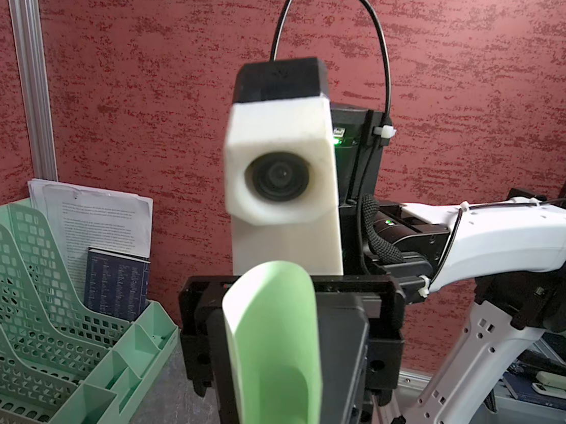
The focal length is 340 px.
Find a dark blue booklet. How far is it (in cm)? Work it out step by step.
Pixel: (118, 274)
Opposite edges: (110, 315), (121, 253)
Span in the image = √((121 − 110)² + (315 − 253)²) = 63 px
Actual span ≈ 12.8 cm
Depth = focal length × actual span / span in the image = 340 × 12.8 / 63 = 69.1 cm
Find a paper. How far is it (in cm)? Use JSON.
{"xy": [94, 217], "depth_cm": 70.4}
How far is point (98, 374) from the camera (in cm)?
58.4
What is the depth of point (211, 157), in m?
0.688
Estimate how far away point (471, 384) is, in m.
0.421
